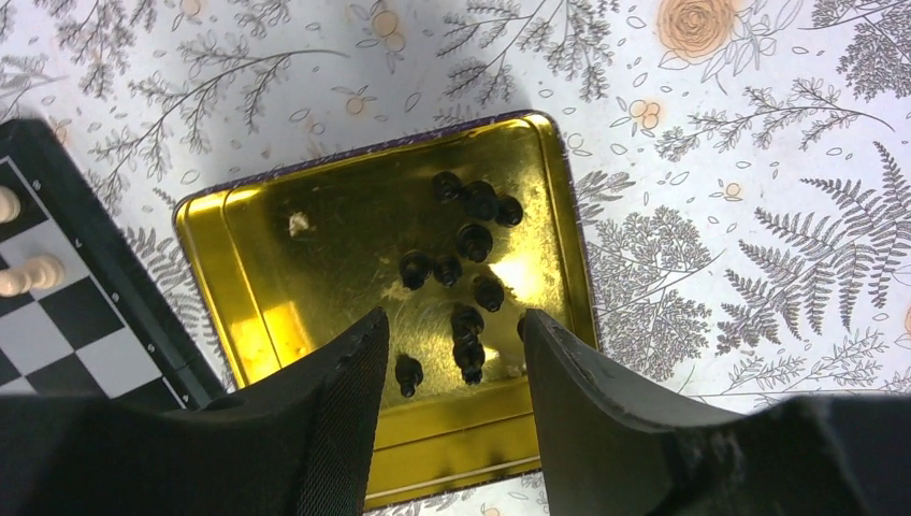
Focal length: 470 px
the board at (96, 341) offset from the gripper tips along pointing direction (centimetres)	4
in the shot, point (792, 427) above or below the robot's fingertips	below
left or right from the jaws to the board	left
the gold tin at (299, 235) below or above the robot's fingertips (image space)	above
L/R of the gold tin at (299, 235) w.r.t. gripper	left
